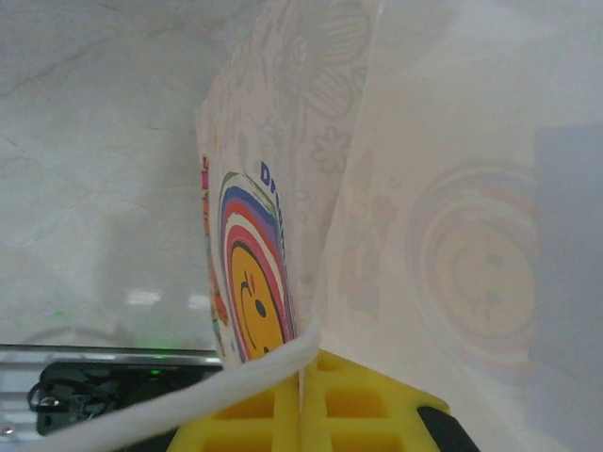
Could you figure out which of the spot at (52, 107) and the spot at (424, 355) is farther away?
spot at (52, 107)

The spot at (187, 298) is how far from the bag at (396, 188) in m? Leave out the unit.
0.228

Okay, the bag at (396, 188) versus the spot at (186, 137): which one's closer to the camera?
bag at (396, 188)

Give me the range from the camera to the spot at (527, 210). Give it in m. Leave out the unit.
0.229

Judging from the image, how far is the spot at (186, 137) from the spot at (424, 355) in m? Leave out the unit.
0.271

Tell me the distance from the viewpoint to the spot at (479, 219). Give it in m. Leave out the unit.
0.238

